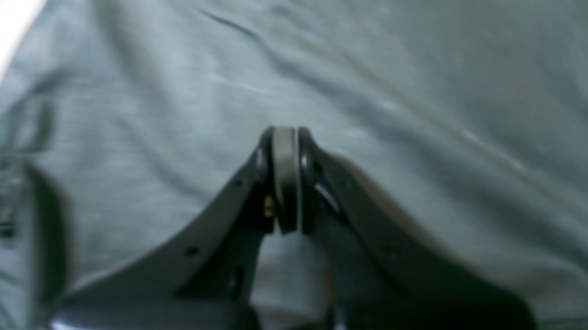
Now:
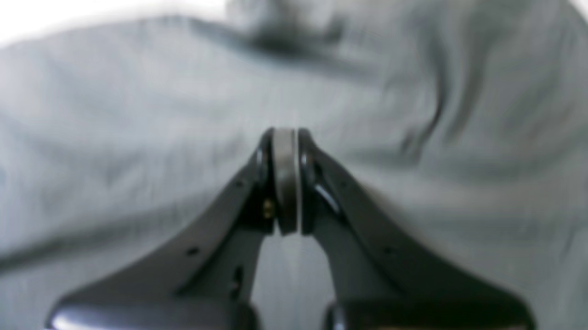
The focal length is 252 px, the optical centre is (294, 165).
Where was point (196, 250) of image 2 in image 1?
on the gripper
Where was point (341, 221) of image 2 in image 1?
on the gripper
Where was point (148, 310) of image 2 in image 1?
on the gripper
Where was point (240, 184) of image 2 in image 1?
on the gripper
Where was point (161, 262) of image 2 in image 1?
on the gripper
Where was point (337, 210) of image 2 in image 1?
on the gripper
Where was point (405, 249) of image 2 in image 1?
on the gripper
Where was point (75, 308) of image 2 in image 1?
on the gripper
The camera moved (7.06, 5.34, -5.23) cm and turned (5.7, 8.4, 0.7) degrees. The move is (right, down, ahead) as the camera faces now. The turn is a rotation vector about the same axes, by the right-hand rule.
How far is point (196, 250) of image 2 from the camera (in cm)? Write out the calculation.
In image 1: it moves with the camera, so can't triangulate
Depth ≈ 5.8 cm
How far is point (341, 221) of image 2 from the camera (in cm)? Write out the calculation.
In image 1: it moves with the camera, so can't triangulate
Depth ≈ 7.2 cm
